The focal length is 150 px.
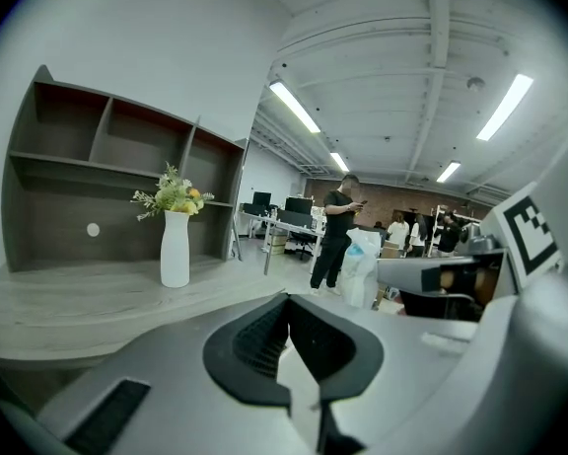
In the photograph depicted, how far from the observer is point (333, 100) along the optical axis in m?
1.882

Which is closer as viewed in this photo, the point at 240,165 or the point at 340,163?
the point at 240,165

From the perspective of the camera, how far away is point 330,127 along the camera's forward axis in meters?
2.707

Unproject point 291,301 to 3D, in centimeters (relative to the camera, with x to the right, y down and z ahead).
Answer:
(0.5, 5.2, 9.9)

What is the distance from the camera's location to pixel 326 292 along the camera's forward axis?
6.406 ft

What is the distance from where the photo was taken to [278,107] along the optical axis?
91.07 inches

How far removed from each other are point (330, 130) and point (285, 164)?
96.62 inches

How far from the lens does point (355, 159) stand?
3850 millimetres

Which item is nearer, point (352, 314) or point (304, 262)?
point (352, 314)

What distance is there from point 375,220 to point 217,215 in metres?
5.045

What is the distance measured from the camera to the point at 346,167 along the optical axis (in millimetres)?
3836

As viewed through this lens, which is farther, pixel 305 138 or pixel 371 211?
pixel 371 211

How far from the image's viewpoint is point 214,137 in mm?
529

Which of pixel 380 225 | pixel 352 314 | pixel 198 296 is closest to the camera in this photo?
pixel 352 314

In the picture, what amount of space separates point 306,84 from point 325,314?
8.442ft

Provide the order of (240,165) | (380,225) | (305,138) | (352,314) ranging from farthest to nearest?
1. (380,225)
2. (305,138)
3. (240,165)
4. (352,314)

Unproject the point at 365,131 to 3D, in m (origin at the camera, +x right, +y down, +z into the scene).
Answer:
(1.666, -1.938, 2.485)

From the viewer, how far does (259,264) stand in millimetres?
2595

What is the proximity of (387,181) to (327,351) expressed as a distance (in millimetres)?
5682

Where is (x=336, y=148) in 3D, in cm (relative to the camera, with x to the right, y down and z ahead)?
(141.2, -209.6, 355.1)

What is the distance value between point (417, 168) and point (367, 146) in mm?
1643

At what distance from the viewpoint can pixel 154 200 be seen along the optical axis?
333mm

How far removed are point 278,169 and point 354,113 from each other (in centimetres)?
317.7
